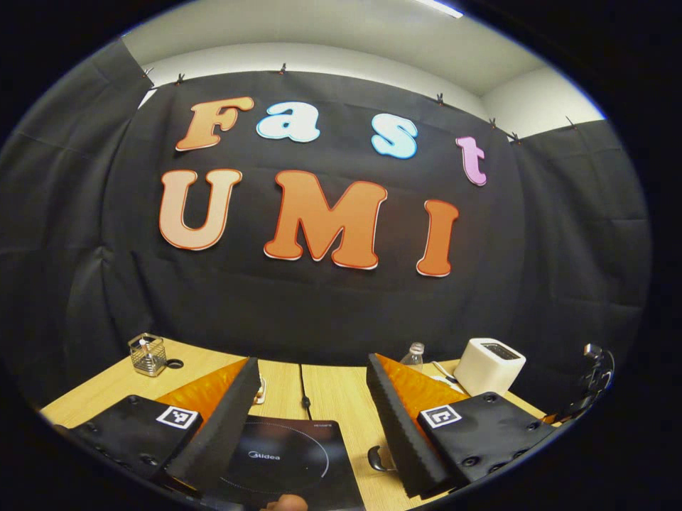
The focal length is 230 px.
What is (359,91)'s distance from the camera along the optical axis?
0.703 metres

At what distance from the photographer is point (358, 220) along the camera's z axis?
68.7 cm

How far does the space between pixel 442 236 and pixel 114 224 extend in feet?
3.814

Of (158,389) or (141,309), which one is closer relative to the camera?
(158,389)

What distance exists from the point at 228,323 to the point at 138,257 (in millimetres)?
436

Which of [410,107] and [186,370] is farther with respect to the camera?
[410,107]

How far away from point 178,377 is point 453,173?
3.829ft

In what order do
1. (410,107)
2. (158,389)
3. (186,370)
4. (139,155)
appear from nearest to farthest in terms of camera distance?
1. (158,389)
2. (186,370)
3. (139,155)
4. (410,107)

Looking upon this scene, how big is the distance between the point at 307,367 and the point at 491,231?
2.888ft

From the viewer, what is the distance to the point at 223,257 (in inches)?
24.48

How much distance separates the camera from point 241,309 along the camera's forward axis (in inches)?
25.21

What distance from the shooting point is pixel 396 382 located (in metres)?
0.103

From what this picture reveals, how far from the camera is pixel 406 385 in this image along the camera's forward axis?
0.327 ft

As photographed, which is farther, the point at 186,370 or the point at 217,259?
the point at 217,259

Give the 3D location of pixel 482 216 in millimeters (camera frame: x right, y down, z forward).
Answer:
(573, -172, 770)

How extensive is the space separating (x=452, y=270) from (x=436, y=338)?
0.281 metres

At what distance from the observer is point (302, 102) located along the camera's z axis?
675 millimetres

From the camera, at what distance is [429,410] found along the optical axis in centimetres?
7.0

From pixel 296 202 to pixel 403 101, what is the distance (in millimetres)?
703

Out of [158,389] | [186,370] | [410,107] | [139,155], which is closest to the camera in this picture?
[158,389]

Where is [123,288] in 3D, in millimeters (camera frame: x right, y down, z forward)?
(-776, 138, 527)

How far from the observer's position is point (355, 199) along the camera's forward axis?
0.682 metres

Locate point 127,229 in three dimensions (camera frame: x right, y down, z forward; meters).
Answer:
(-0.755, -0.112, 0.539)
